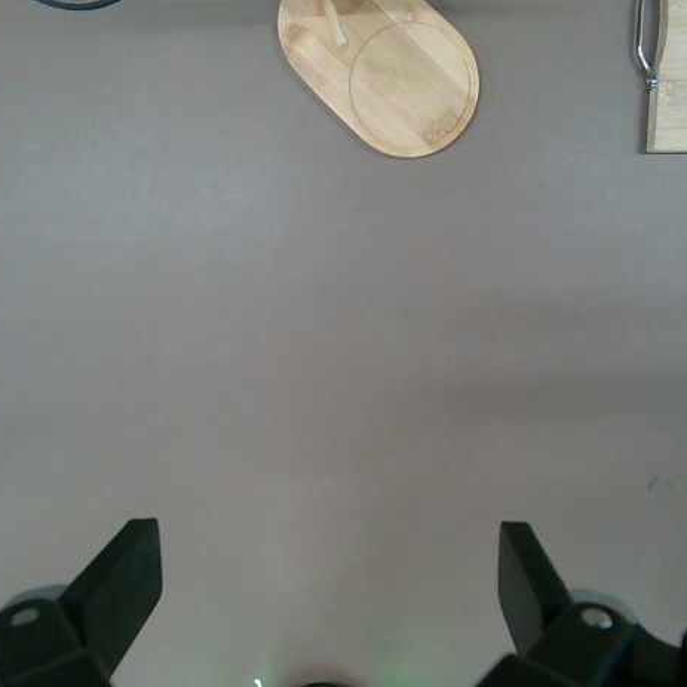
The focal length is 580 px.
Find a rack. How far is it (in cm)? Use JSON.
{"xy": [382, 66], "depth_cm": 56.6}
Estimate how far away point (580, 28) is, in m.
0.57
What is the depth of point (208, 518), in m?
0.65
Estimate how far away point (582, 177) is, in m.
0.59
